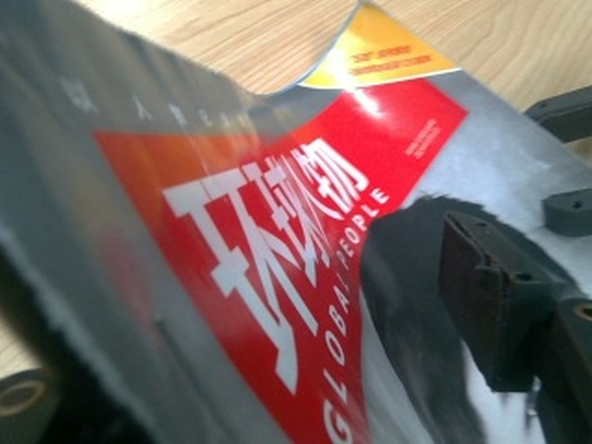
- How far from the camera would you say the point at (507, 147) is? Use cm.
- approximately 16.2 cm
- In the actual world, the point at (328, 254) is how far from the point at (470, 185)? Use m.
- approximately 0.075 m
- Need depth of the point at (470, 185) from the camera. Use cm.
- approximately 16.1 cm
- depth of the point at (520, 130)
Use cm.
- approximately 16.2 cm
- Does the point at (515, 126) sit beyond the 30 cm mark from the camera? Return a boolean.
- false
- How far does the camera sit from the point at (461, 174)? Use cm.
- approximately 16.3 cm
